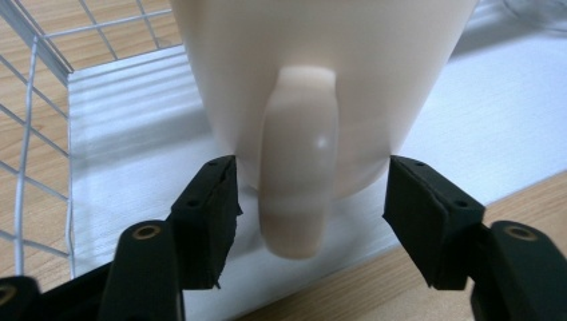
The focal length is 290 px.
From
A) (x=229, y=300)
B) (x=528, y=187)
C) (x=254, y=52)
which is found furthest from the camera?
(x=528, y=187)

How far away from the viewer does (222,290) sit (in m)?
0.109

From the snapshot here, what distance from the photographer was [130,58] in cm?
17.0

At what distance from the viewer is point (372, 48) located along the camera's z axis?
74mm

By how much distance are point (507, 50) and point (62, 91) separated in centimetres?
27.1

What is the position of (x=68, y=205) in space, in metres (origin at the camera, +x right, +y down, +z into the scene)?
(-0.094, 0.020, 0.126)

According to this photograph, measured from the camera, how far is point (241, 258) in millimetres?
114

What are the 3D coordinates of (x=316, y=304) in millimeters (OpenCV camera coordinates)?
(13, 59, 118)

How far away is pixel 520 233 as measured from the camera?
0.198 ft

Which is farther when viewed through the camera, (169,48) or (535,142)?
(169,48)

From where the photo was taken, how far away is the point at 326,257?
0.376ft

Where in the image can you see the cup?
(321,87)

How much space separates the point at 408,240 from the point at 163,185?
10.1 cm

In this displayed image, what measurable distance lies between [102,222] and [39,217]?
0.143ft

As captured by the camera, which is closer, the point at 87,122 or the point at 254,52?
the point at 254,52

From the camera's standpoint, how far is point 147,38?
0.657 ft

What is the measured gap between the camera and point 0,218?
13.7 centimetres

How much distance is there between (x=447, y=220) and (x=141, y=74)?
0.165m
